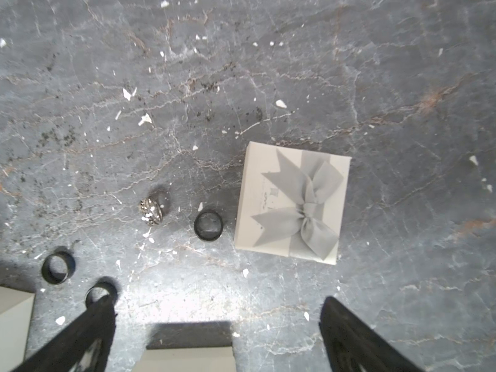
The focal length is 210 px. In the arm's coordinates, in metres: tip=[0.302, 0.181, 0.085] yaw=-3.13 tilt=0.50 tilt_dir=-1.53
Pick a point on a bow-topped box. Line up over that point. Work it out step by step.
Bow-topped box: at (291, 202)
Where the gripper would land: (223, 256)
Offset right in the image ≈ 0.050 m
Offset up in the image ≈ 0.042 m
Image right, in the arm's axes = (cos(yaw), sin(yaw)) = (cos(-3.13), sin(-3.13)) = (-1.000, -0.012)
Image up, in the arm's axes = (-sin(yaw), cos(yaw)) = (0.012, -1.000)
Move = offset right * image right + offset up * image up = 0.050 * (-1.000, -0.012) + 0.042 * (0.012, -1.000) = (-0.049, -0.043) m
New position = tip + move = (0.302, 0.181) + (-0.049, -0.043) = (0.253, 0.138) m
Length of the move = sqrt((-0.049)^2 + (-0.043)^2) = 0.065 m
Lined up before moving (within 0.02 m)? 0.065 >= 0.02, so no
